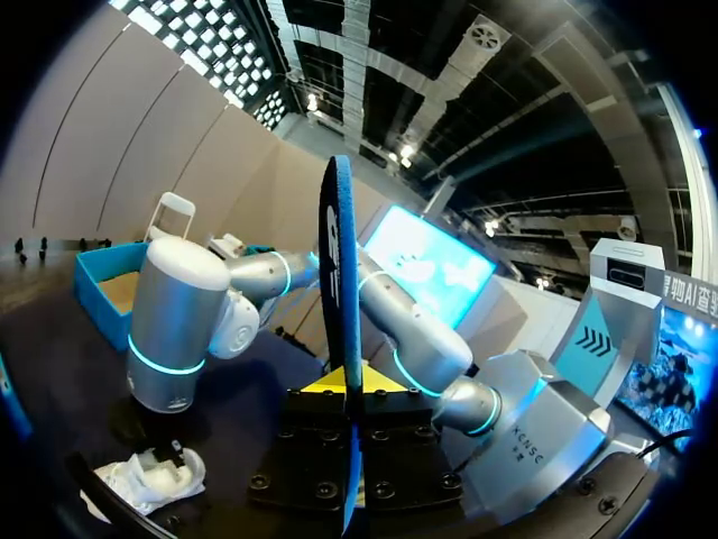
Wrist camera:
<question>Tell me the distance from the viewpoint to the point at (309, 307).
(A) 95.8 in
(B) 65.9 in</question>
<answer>A</answer>
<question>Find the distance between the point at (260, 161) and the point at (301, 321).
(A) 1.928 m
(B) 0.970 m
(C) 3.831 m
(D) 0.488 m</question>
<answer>A</answer>
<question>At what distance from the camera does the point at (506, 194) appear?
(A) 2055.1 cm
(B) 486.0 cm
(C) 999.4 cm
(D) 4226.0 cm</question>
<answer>B</answer>
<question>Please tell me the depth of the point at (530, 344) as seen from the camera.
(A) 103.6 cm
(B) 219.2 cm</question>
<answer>B</answer>
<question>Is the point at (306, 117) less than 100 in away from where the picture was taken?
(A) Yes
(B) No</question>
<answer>B</answer>
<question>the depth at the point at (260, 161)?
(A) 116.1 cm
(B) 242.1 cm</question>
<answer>B</answer>
